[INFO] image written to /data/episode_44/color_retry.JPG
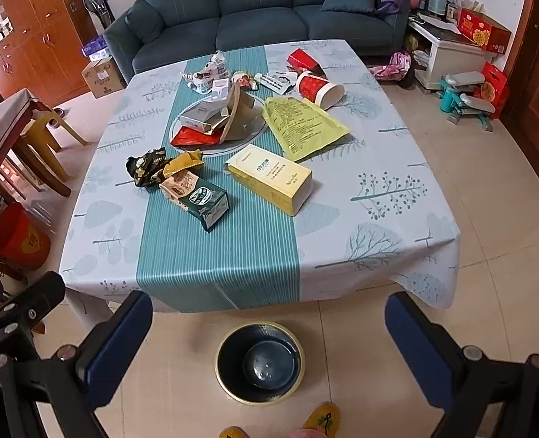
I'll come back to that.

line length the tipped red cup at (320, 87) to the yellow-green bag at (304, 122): 8.4 cm
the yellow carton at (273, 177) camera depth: 37.0 cm
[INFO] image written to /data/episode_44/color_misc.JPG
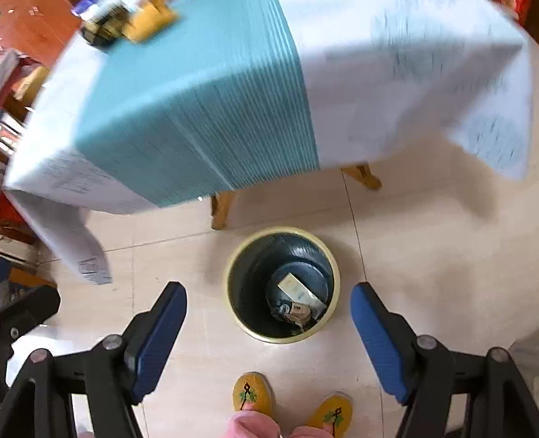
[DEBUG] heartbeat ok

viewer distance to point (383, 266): 72.1 cm
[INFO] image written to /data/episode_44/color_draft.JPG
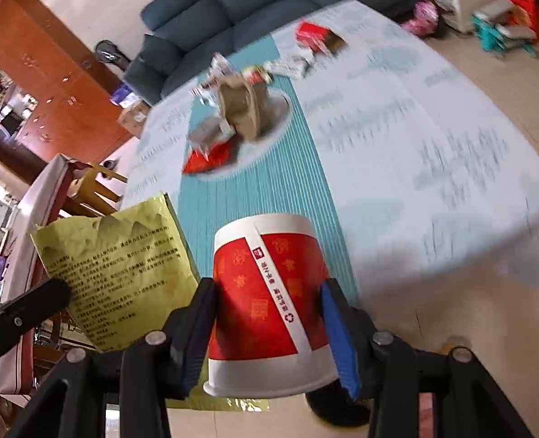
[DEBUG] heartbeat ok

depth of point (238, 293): 10.7 cm
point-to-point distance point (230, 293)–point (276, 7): 197.7 cm
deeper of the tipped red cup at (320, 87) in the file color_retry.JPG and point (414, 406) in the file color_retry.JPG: point (414, 406) in the file color_retry.JPG
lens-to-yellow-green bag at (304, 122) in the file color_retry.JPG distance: 45.0 cm
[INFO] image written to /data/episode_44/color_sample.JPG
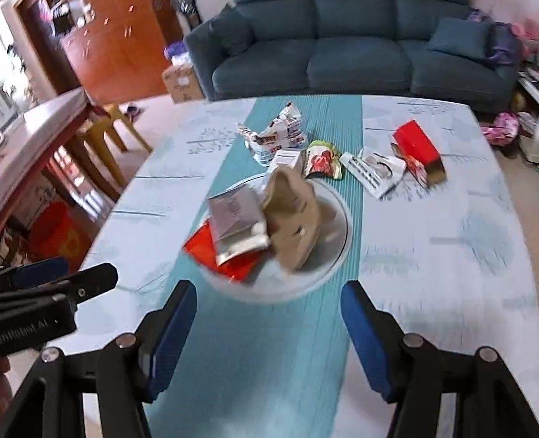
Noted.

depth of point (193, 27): 198.8 cm
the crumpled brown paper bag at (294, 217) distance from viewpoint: 30.8 cm
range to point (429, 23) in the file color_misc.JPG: 16.0 cm
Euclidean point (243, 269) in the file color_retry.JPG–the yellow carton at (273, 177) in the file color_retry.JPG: 12.7 cm
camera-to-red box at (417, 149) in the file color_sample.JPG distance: 33.4 cm
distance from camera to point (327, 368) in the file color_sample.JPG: 23.5 cm
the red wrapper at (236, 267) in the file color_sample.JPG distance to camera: 30.7 cm
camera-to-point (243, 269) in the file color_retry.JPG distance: 34.9 cm
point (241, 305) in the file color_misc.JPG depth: 58.9 cm
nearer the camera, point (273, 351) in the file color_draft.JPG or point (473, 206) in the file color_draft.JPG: point (273, 351) in the file color_draft.JPG
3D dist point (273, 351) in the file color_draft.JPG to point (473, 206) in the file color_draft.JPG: 23.1 cm
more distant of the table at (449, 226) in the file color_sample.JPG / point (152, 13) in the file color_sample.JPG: point (152, 13) in the file color_sample.JPG
